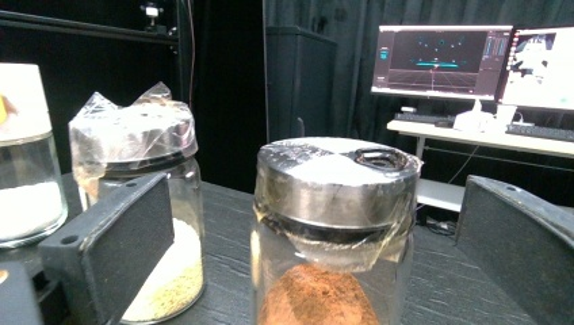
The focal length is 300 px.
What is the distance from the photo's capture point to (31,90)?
19.9 centimetres

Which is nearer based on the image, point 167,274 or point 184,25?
point 167,274

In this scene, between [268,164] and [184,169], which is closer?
[268,164]

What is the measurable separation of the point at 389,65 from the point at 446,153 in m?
0.593

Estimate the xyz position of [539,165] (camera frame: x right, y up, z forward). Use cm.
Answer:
(121.1, -1.7, 139.5)

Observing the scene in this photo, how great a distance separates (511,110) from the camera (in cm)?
137.0

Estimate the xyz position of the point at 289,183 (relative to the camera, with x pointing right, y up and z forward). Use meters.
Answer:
(0.001, -0.006, 0.082)

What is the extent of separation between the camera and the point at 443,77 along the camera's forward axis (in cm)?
150.2

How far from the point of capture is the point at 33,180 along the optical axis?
0.686 ft

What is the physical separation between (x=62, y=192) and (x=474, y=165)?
1803 mm

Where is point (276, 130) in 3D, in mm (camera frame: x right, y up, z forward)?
(-50, 168, 1563)

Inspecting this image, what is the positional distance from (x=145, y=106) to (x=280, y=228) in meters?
0.104

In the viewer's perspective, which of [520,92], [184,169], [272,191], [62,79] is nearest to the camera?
[272,191]

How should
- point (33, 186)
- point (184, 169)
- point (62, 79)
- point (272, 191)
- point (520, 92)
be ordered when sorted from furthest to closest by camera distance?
point (520, 92), point (62, 79), point (33, 186), point (184, 169), point (272, 191)

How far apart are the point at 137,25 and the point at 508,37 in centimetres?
166.4

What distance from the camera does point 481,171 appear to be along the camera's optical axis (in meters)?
1.573

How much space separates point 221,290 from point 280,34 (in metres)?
1.431

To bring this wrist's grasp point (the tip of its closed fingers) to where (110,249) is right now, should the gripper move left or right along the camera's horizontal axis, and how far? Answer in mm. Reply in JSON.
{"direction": "left", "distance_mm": 46}

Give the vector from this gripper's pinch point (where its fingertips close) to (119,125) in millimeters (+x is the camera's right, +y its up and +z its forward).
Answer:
(-82, 23, 16)

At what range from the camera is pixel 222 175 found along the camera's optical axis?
1526 mm

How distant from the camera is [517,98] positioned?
1.381 metres

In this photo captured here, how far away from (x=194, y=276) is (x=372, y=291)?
116mm

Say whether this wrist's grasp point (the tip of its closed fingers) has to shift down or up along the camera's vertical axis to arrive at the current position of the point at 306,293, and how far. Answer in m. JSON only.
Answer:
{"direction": "down", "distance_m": 0.033}

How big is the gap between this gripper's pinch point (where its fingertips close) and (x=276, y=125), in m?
1.458

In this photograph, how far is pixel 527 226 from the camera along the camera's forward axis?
66mm

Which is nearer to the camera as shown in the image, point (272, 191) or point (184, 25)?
point (272, 191)

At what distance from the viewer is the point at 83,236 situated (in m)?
0.057
